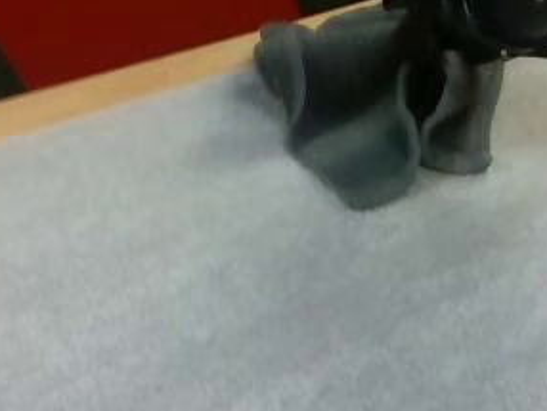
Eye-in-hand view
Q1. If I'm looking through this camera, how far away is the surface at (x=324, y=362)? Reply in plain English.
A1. Approximately 23.1 inches.

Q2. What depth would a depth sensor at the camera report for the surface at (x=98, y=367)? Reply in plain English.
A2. Roughly 22.7 inches from the viewpoint.

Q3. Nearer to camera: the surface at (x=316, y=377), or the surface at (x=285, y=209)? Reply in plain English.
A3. the surface at (x=316, y=377)

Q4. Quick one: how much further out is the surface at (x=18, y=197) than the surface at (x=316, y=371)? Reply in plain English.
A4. Around 3.5 inches, I think.

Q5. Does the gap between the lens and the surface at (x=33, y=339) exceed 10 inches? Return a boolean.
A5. true

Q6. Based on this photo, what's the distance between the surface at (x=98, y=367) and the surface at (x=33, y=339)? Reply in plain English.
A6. Straight line: 1.5 inches.

